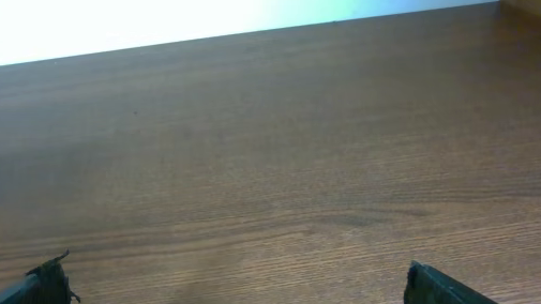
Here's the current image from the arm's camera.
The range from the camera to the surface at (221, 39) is 58.2 cm.
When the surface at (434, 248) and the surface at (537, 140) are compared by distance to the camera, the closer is the surface at (434, 248).
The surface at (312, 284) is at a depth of 24.9 cm.
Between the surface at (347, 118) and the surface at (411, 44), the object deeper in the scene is the surface at (411, 44).
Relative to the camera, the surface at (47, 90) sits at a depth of 47.0 cm.
